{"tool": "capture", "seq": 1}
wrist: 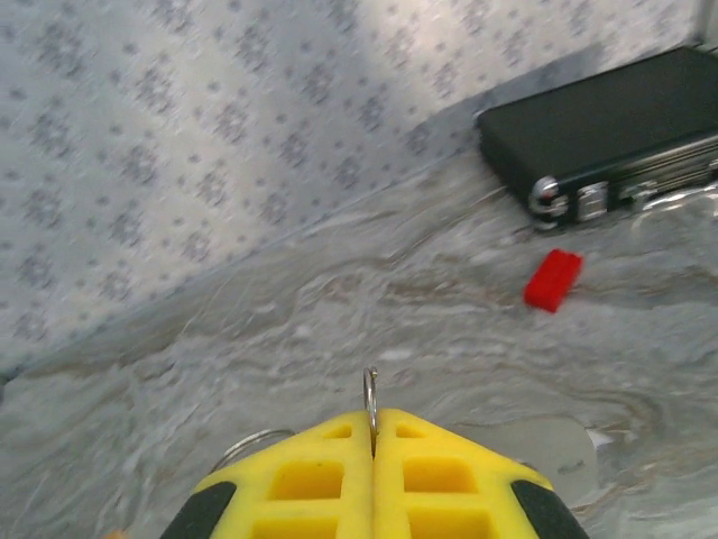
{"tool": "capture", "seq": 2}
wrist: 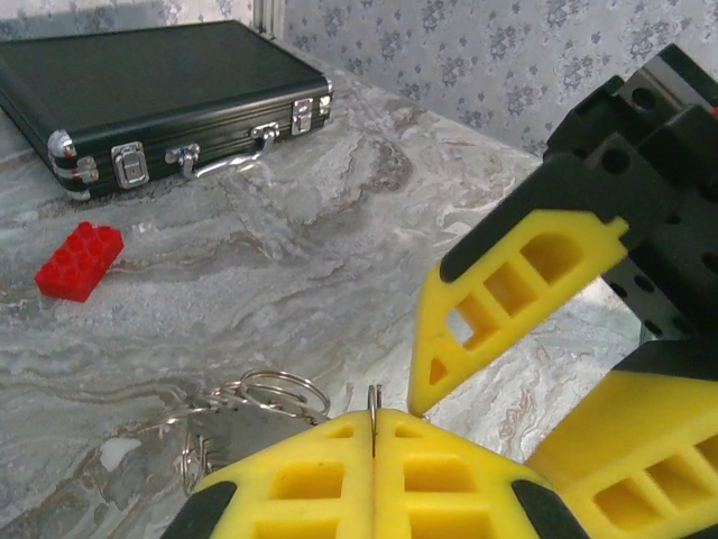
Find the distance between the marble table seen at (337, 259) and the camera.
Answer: About 0.408 metres.
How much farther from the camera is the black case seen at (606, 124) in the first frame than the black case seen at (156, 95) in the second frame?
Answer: 0.076 metres.
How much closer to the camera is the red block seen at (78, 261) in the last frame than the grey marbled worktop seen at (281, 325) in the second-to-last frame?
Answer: 0.173 metres.
